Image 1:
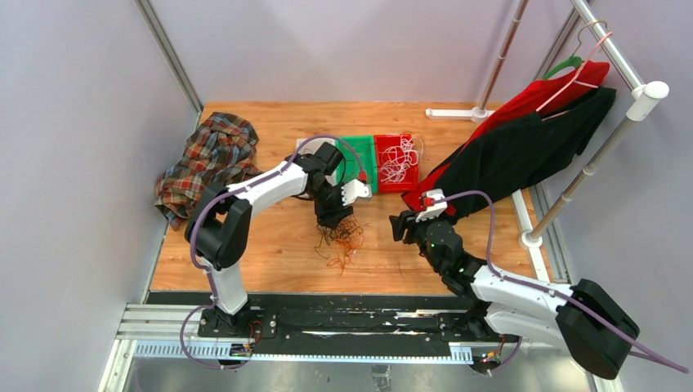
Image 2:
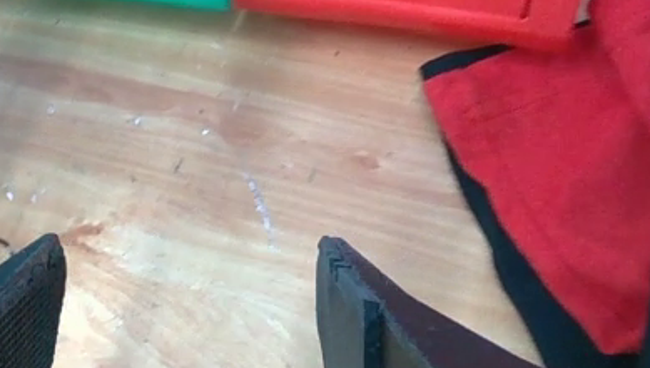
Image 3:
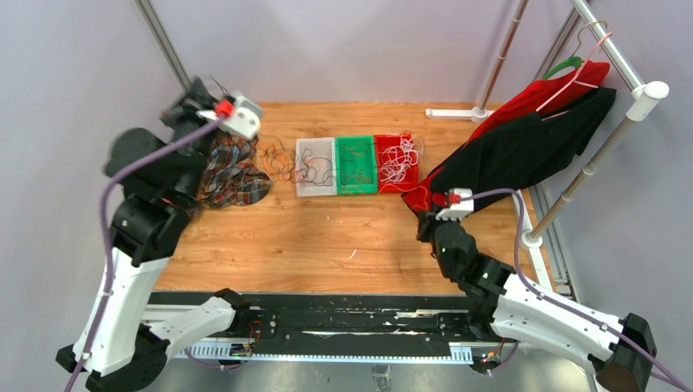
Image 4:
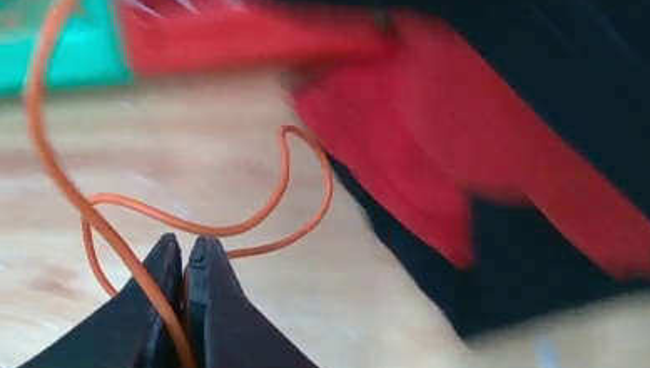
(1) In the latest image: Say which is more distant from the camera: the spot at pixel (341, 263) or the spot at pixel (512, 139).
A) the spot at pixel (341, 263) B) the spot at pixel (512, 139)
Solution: A) the spot at pixel (341, 263)
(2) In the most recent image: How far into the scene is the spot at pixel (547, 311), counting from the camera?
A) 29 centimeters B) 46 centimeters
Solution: A) 29 centimeters
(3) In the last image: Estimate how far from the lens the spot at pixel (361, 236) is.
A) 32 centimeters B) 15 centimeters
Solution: A) 32 centimeters
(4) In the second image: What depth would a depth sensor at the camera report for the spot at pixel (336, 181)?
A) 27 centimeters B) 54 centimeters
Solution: A) 27 centimeters
